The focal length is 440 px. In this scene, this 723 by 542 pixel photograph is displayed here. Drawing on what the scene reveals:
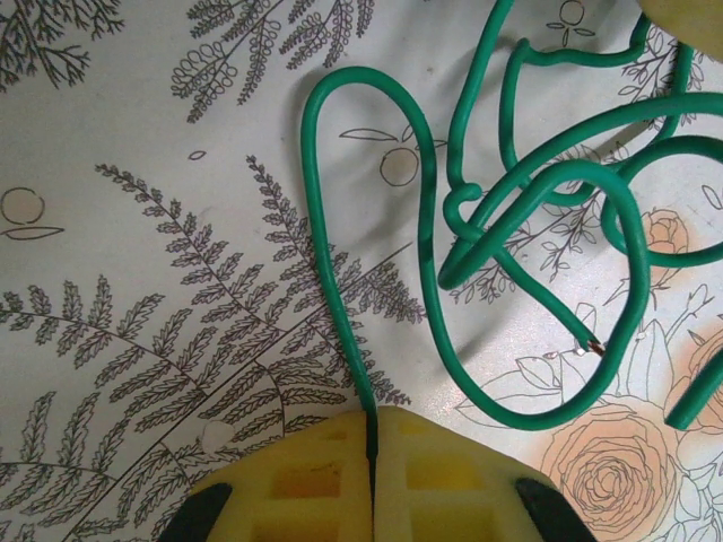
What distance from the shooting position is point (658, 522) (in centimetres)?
10.8

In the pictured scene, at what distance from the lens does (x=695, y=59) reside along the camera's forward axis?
0.333ft

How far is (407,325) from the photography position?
9.5 cm

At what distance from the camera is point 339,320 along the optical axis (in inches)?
3.59

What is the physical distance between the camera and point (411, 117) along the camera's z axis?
9.0 centimetres

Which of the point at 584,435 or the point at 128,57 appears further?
the point at 584,435

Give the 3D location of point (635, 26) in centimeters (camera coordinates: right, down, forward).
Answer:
(6.1, -5.5, 9.8)

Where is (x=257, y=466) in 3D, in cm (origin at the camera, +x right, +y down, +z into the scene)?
(-1.7, 3.1, 6.9)

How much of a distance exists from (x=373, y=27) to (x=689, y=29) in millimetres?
56

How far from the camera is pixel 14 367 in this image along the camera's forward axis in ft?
0.274

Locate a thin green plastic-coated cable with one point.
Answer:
(427, 215)

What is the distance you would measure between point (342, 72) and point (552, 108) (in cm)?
4.7

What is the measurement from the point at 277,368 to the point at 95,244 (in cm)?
4.3

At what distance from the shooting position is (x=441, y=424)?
0.320ft

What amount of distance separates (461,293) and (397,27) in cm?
5.7

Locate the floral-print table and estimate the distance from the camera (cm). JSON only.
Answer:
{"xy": [124, 158], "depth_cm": 8.4}

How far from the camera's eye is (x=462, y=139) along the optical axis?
9.2cm
